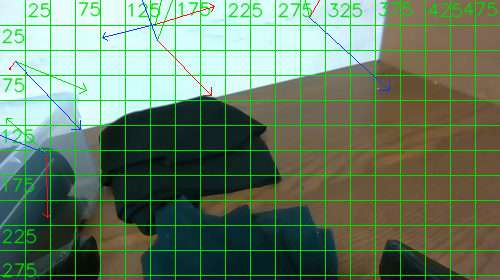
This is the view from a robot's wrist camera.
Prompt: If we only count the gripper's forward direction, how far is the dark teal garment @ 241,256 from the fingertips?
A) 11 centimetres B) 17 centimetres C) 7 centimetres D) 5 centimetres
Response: A) 11 centimetres

